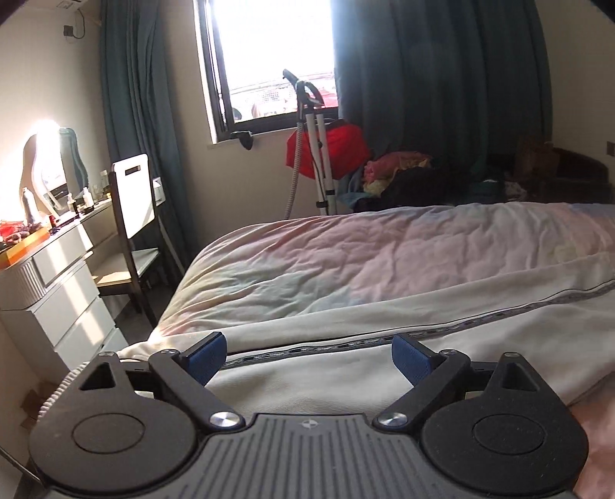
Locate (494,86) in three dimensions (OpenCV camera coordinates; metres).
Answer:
(1.149, -1.141, 1.246)

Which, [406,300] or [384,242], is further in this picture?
[384,242]

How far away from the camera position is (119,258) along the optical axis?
4.452ft

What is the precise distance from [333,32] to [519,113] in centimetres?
129.1

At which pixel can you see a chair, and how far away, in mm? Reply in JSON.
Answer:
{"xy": [134, 215], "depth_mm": 1122}

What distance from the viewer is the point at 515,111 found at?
51.35 inches

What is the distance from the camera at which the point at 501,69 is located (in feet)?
3.864

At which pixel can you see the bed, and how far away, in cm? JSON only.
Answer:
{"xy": [365, 261], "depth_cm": 54.1}

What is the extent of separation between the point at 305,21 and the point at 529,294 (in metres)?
1.871

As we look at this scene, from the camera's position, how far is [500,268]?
44.9cm

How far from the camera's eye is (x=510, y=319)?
32.5cm

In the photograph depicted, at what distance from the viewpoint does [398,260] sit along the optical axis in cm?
52.5

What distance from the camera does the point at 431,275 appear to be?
0.464m

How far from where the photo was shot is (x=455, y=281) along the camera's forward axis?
1.439 feet

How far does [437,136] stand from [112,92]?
2.094 m

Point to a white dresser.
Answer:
[54,291]

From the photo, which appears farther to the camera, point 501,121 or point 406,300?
point 501,121

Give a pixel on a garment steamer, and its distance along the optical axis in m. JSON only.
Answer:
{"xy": [315, 146], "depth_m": 1.079}

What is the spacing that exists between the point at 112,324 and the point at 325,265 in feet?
3.428

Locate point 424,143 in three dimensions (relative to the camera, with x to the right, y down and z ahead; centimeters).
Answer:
(67.1, -73.1, 148.1)

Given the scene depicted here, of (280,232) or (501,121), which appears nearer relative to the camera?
(280,232)
